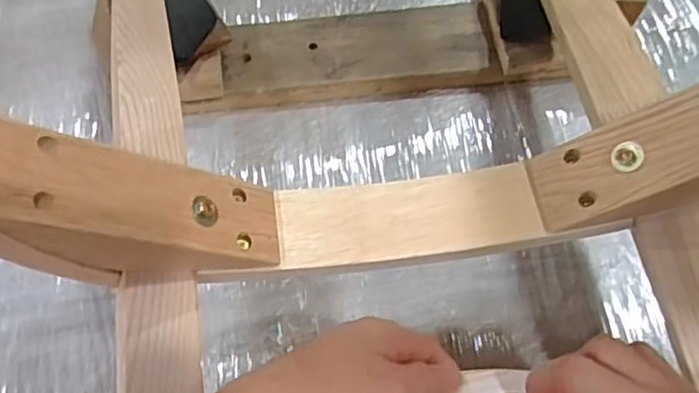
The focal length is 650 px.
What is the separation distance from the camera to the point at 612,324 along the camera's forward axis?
52.1cm

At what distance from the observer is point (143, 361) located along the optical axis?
0.361m

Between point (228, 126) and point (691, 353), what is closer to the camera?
point (691, 353)

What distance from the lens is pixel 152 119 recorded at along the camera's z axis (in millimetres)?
428

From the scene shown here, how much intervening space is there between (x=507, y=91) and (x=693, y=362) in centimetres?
31.1

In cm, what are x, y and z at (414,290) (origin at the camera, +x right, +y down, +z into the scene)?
(5.2, 7.5, 53.2)

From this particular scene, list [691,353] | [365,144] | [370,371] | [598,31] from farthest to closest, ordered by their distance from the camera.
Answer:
[365,144] > [598,31] > [691,353] > [370,371]

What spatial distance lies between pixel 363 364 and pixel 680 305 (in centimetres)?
20.1

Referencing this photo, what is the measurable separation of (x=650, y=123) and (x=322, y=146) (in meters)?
0.282

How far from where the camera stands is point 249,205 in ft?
1.330

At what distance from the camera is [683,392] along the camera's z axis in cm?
33.6

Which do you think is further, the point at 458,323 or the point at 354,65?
the point at 354,65

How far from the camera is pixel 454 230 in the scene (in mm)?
434

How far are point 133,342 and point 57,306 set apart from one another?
0.189m

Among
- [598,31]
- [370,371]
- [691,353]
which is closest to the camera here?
[370,371]

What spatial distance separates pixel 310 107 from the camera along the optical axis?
24.15 inches

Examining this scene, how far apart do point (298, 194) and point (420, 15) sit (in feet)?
0.992

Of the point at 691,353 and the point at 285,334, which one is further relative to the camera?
the point at 285,334

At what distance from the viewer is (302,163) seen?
58.0 centimetres

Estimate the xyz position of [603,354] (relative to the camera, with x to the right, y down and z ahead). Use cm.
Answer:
(13.6, 8.5, 35.9)

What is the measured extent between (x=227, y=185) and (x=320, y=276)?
164mm

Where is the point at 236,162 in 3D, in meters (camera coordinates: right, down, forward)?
(-0.101, -0.030, 0.577)

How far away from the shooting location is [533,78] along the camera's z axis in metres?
0.629
